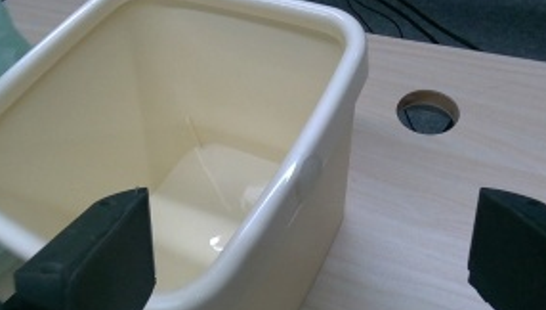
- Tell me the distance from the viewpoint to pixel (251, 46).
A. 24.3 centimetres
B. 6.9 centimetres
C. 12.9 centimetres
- A
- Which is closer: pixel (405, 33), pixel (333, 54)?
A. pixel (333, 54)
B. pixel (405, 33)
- A
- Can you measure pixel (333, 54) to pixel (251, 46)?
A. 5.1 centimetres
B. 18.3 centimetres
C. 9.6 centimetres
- A
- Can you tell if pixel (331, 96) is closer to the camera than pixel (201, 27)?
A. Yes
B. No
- A
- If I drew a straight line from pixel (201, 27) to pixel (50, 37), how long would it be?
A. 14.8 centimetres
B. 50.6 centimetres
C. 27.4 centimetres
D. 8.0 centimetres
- D
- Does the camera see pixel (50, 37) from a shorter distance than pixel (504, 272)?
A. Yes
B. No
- B
